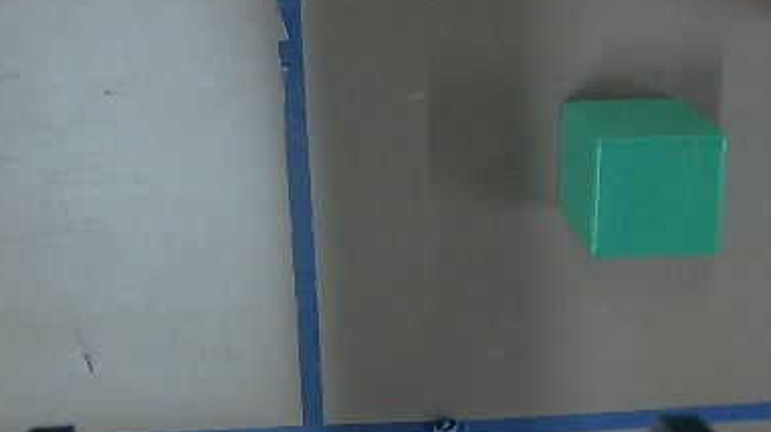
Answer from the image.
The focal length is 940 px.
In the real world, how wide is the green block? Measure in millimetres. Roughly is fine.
~65 mm.
